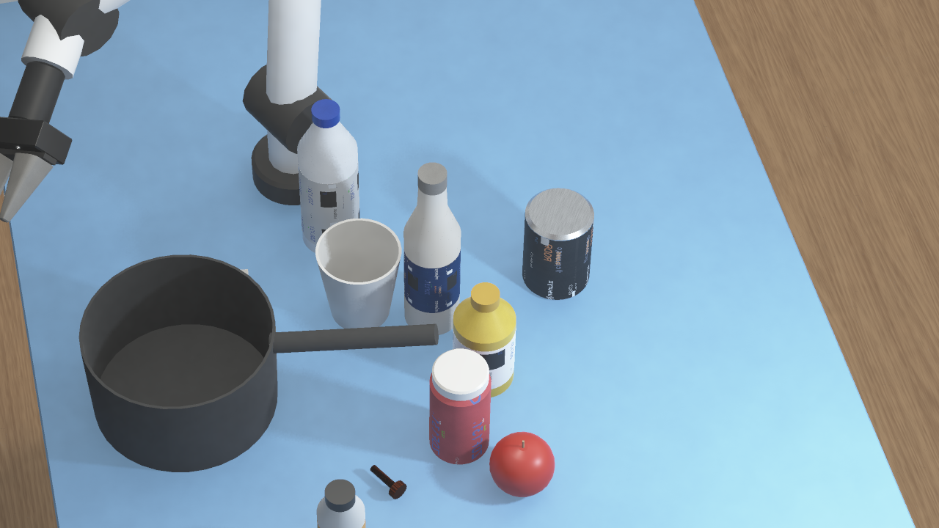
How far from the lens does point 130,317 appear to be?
102.91 inches

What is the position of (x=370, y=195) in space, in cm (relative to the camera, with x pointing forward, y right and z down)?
(278.4, -11.2, -7.8)

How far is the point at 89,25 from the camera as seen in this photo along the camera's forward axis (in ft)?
8.31

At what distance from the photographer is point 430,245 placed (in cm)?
254.6

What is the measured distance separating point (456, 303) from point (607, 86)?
40.0 centimetres

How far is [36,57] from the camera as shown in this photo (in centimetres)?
251.1

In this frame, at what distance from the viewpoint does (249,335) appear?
263.4cm

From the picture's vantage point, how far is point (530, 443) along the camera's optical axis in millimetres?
2496

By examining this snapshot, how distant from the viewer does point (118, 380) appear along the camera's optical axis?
2.61 metres

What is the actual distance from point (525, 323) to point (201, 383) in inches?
14.01

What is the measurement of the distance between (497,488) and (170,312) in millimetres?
406

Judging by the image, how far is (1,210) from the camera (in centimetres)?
248.2

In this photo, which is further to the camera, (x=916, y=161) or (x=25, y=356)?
(x=916, y=161)

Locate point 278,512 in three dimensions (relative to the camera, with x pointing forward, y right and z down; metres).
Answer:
(2.511, -0.195, 0.254)

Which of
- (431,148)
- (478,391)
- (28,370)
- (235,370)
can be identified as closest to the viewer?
(478,391)

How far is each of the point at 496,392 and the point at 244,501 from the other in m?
0.29

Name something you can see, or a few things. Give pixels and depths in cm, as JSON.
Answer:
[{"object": "jar", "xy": [459, 406], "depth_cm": 246.6}, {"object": "bottle", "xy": [488, 332], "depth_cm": 253.0}]

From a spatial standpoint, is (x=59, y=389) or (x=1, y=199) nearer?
(x=59, y=389)
